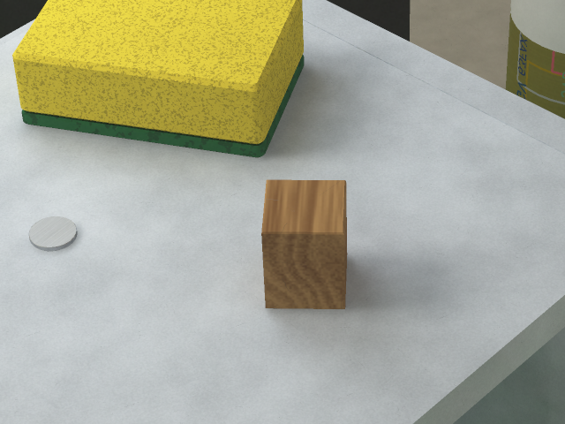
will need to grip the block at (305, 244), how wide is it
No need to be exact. Looks like 1 inch.
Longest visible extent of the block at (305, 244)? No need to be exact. That's around 2 inches.
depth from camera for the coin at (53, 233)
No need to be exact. 27 inches or so.
